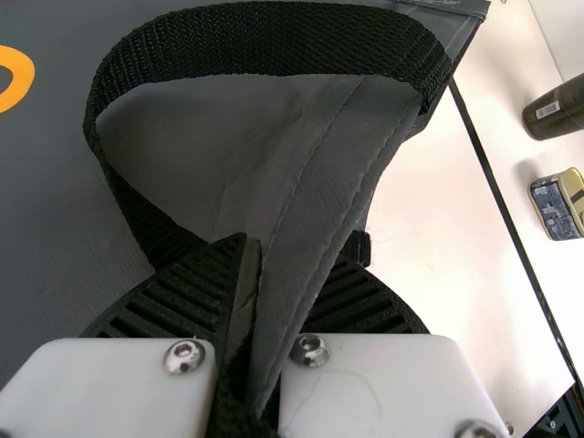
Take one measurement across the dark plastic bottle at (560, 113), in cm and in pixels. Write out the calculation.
Actual size: about 6.6 cm
Opposite edges: (549, 91), (570, 133)
Apparent size = sqrt((570 - 549)^2 + (133 - 91)^2) = 47 px
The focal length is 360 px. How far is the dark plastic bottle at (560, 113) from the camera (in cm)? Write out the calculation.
Distance from the camera = focal length * actual size / apparent size = 360 * 6.6 / 47 = 50.6 cm
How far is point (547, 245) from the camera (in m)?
0.493
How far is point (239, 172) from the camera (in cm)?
22.0
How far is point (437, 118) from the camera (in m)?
0.463
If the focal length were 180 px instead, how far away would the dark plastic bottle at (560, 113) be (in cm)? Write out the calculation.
Distance from the camera = focal length * actual size / apparent size = 180 * 6.6 / 47 = 25.3 cm
